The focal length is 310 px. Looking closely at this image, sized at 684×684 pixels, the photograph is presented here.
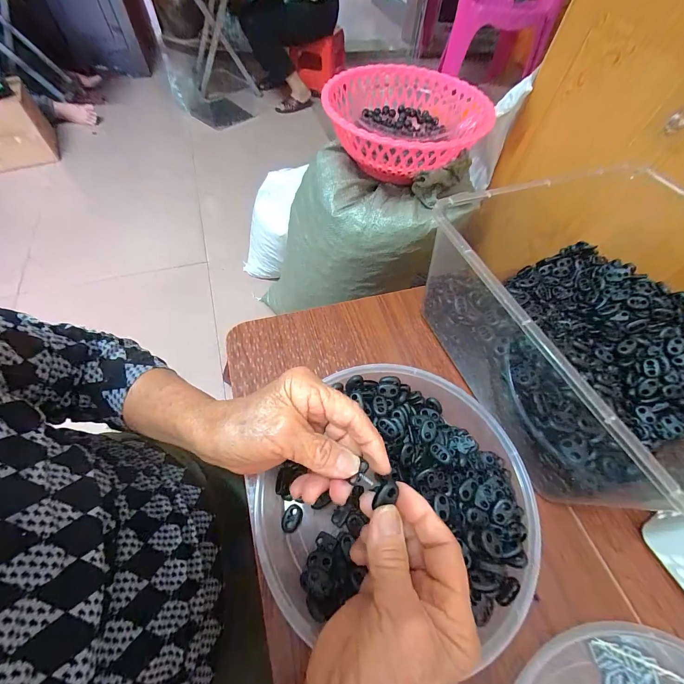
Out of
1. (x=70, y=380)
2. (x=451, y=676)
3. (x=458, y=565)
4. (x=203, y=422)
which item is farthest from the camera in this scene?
(x=70, y=380)

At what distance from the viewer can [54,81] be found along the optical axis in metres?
1.550

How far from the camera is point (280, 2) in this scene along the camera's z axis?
1.819m

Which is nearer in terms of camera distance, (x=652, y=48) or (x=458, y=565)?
(x=458, y=565)

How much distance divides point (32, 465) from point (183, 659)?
0.619ft

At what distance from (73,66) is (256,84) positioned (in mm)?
1080

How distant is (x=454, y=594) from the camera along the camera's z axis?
0.550ft

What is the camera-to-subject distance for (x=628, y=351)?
34.3 centimetres

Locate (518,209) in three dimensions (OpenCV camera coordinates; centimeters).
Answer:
(36.6, -27.5, 64.3)

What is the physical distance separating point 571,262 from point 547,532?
13.17 inches

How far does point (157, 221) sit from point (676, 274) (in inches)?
88.51

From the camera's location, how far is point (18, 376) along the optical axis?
0.218m

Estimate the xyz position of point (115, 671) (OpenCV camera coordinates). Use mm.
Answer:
(-148, 215, 202)

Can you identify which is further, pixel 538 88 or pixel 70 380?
pixel 538 88

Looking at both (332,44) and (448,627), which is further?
(332,44)

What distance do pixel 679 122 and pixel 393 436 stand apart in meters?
0.505

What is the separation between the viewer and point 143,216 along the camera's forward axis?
189.1 cm

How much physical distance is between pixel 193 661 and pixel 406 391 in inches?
11.17

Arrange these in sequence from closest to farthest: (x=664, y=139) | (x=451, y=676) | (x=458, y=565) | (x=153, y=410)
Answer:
(x=451, y=676)
(x=458, y=565)
(x=153, y=410)
(x=664, y=139)

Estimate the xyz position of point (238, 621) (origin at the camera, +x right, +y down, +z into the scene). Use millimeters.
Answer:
(-123, 333, 369)

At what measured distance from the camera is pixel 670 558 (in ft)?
0.846

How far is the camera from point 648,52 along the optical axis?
1.313 ft

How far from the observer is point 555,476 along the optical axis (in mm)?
264
